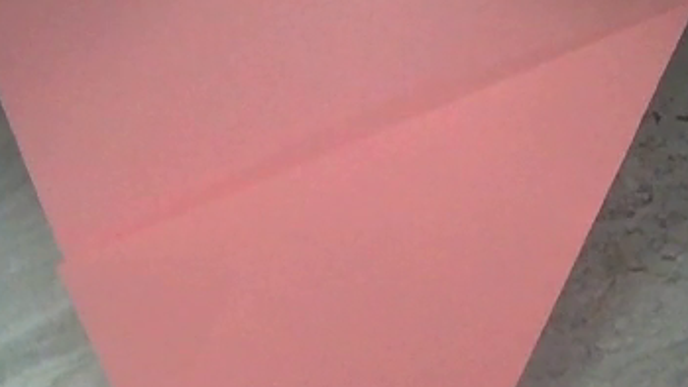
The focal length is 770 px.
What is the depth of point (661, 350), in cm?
15.0
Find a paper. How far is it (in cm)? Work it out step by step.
Pixel: (339, 222)
Edges: (65, 277), (677, 41)
Span in pixels = √((677 - 65)² + (277 - 41)²) = 656 px
Real span ≈ 9.3 cm
Depth = focal length × real span / span in pixels = 770 × 9.3 / 656 = 10.9 cm
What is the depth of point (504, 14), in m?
0.104
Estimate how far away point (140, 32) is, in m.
0.114
